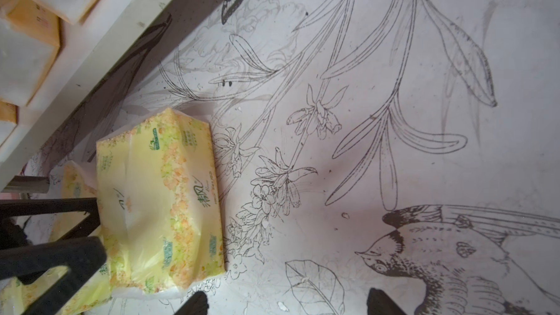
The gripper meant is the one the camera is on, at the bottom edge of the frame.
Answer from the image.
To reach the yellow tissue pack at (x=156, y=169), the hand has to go left.
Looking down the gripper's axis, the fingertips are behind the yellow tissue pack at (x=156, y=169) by 8.1 cm.
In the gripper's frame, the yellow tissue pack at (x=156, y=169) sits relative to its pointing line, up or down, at 2.7 cm up.
